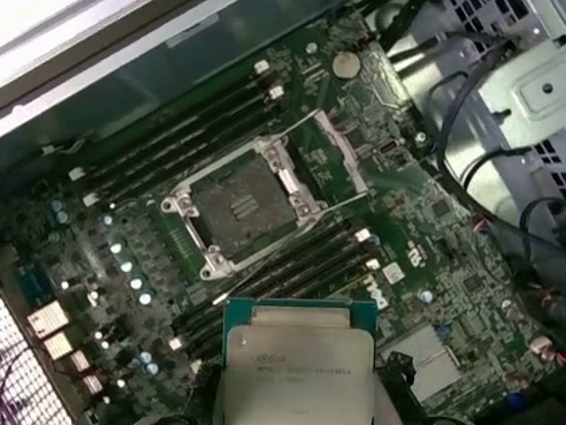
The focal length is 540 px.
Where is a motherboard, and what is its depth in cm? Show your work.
Pixel: (280, 182)
Edge pixels: (72, 388), (444, 192)
Span in the image = √((444 − 72)² + (388 − 192)²) = 420 px
True span ≈ 29.4 cm
Distance from the camera = focal length × true span ÷ span in the image = 540 × 29.4 ÷ 420 = 37.8 cm
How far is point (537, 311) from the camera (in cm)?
37.9
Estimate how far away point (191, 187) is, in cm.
38.1
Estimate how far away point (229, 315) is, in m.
0.156
